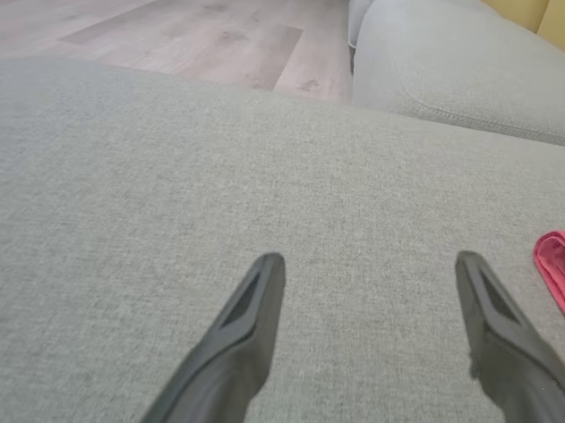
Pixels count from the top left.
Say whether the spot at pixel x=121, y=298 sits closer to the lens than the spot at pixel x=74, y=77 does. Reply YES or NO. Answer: YES.
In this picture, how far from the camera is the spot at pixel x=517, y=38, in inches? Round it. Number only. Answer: 41
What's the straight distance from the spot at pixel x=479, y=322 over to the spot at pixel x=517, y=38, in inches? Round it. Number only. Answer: 47
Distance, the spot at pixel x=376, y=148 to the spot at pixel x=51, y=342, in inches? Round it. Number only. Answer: 9
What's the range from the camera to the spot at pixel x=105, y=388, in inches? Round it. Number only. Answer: 6
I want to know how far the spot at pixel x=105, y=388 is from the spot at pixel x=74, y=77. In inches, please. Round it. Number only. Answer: 12
